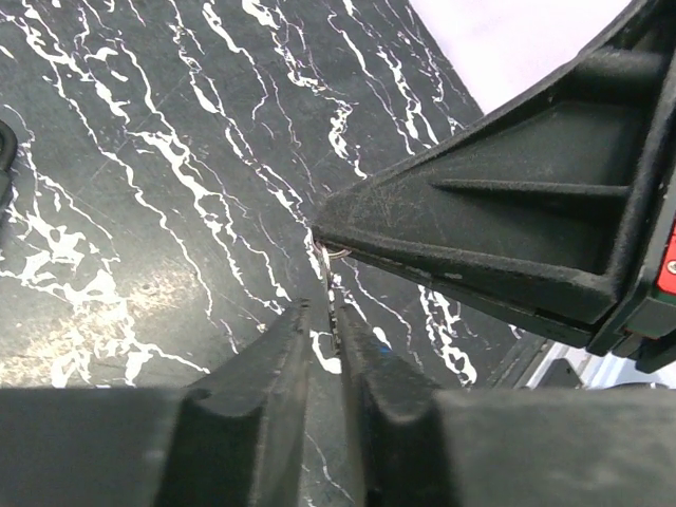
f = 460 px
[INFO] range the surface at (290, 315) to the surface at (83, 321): 198 millimetres
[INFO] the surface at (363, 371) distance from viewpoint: 88 millimetres
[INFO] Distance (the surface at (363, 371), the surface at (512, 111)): 80 millimetres
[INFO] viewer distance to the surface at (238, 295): 327 millimetres
